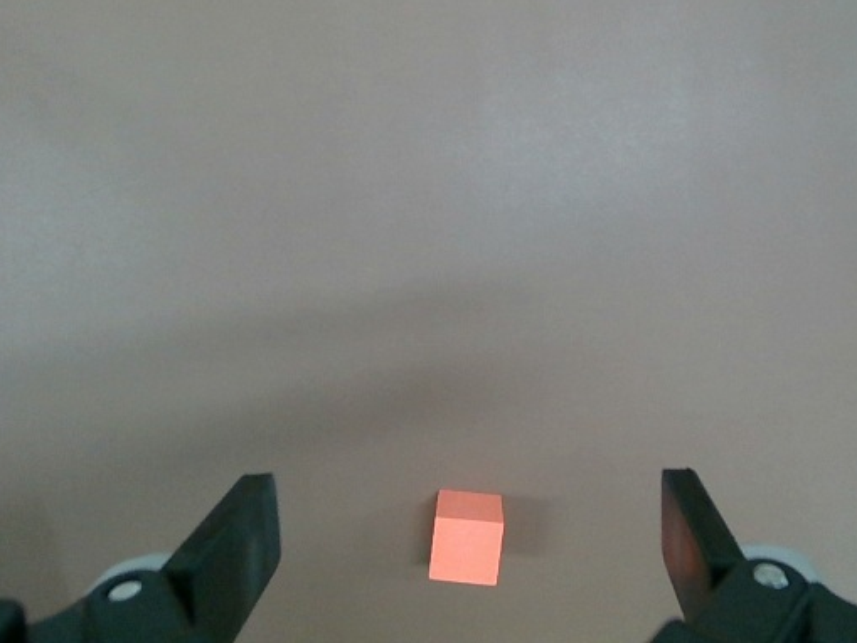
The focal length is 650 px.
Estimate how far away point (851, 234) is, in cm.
64.2
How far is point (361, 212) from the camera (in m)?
0.624
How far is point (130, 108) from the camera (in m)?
0.610
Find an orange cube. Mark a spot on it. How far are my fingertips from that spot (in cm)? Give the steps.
Where the fingertips would meet: pixel (473, 478), depth ≈ 16.4 cm
Orange cube: pixel (468, 537), depth ≈ 59.1 cm
Forward = object depth − fingertip depth = 59.1 − 16.4 = 42.7 cm
Right of the fingertips ≈ -3.2 cm
Down from the fingertips ≈ 21.0 cm
Total distance = √(forward² + right² + down²) = √(42.7² + (-3.2)² + 21.0²) = 47.7 cm
